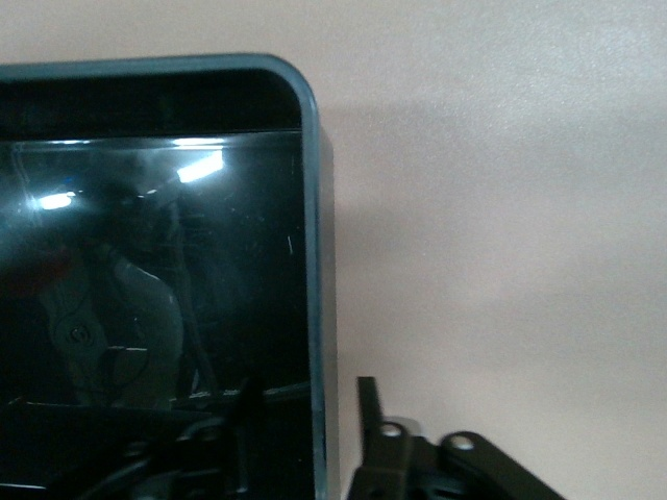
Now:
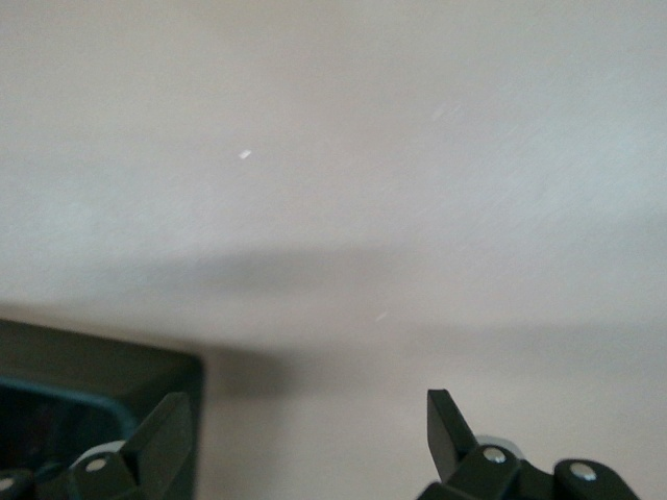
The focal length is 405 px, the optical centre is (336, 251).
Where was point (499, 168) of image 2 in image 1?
out of view
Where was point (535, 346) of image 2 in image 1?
out of view
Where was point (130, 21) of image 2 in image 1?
out of view
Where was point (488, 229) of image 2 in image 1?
out of view
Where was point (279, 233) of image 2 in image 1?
out of view
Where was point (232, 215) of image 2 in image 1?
out of view
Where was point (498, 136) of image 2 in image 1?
out of view
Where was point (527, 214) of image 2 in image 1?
out of view
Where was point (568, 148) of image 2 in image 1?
out of view
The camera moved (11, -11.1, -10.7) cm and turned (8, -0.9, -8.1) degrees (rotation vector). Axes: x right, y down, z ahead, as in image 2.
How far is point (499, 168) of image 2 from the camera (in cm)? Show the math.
In image 1: out of view, so can't triangulate
Depth by eye ≈ 26.5 cm
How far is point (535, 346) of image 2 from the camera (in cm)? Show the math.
In image 1: out of view, so can't triangulate
Depth by eye ≈ 26.8 cm
